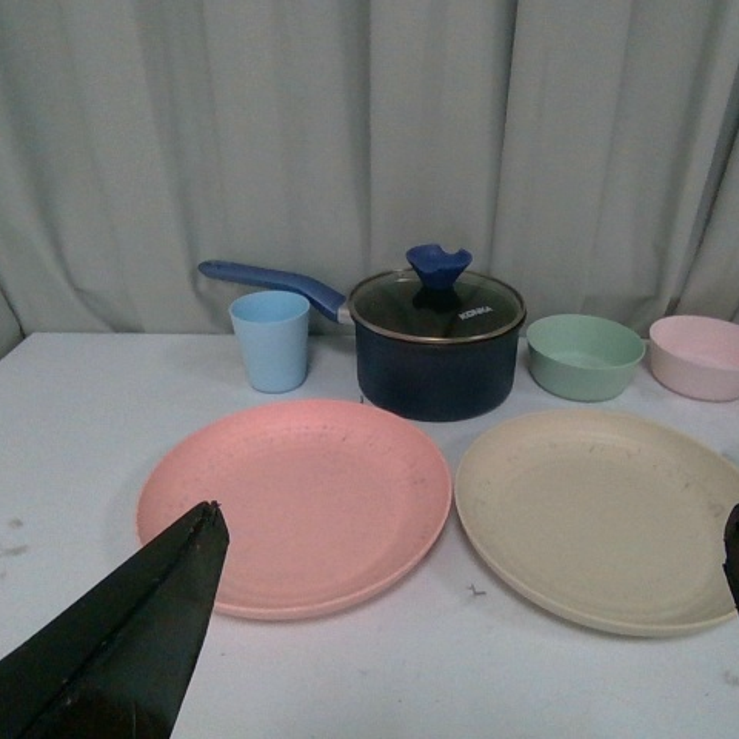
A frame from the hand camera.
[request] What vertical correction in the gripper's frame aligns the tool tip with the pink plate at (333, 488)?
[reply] 252 millimeters down
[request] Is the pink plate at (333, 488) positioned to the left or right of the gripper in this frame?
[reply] left
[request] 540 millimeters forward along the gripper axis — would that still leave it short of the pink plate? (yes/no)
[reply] No
